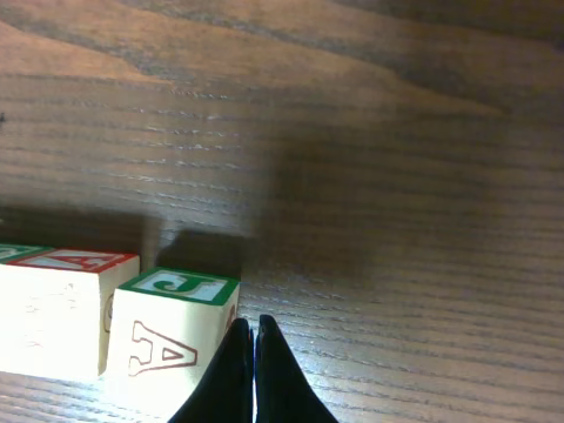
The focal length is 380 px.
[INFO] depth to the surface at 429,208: 0.123 metres.
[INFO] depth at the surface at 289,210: 0.124 metres.
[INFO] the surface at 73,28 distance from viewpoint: 0.122 metres.
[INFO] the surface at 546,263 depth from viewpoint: 0.123 metres.
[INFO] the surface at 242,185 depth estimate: 0.124 metres.
